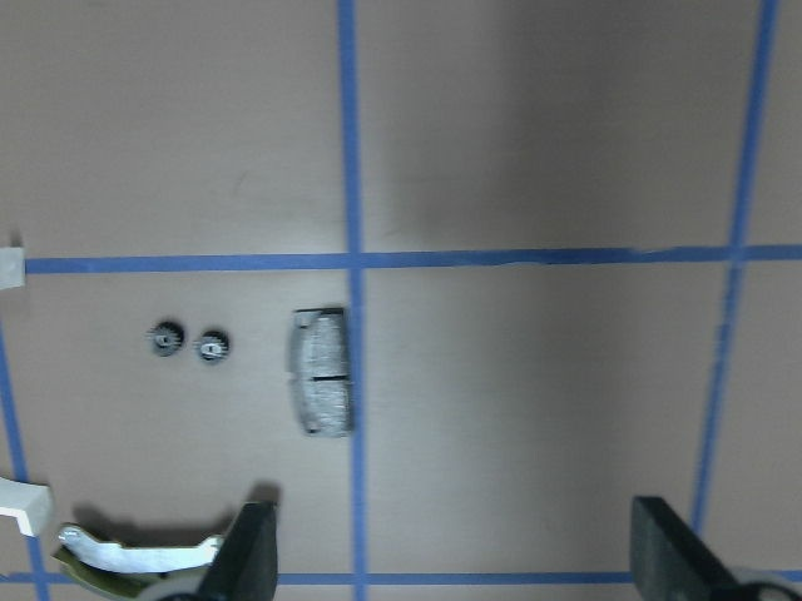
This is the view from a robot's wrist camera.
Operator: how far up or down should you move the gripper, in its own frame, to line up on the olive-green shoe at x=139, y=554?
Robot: down 150 millimetres
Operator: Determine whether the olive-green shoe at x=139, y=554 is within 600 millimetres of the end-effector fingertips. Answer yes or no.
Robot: yes
